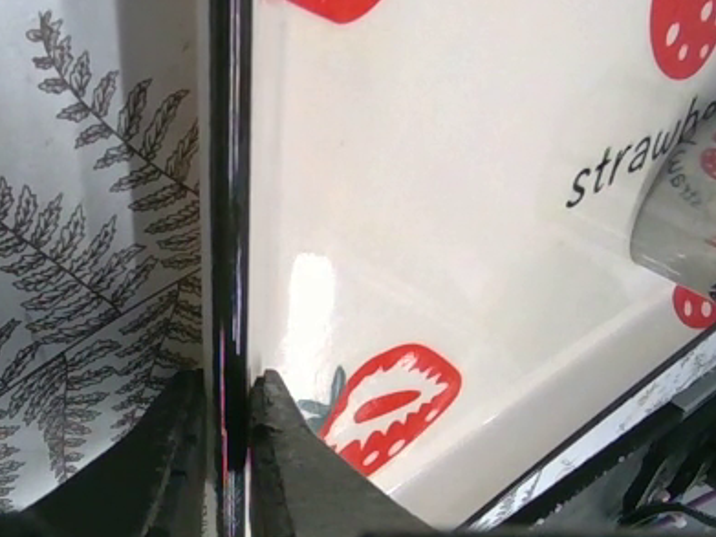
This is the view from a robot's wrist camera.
Between the spot at (x=696, y=338) and the spot at (x=63, y=41), the one closer to the camera is the spot at (x=63, y=41).
Weighing the spot at (x=224, y=321) against the spot at (x=539, y=473) for camera distance, the nearer is the spot at (x=224, y=321).
Out of the spot at (x=308, y=453) and the spot at (x=257, y=197), closest to the camera is the spot at (x=308, y=453).
The depth of the spot at (x=330, y=457) is 3.9 inches.
The spot at (x=308, y=453) and the spot at (x=257, y=197) are 1.9 inches apart.
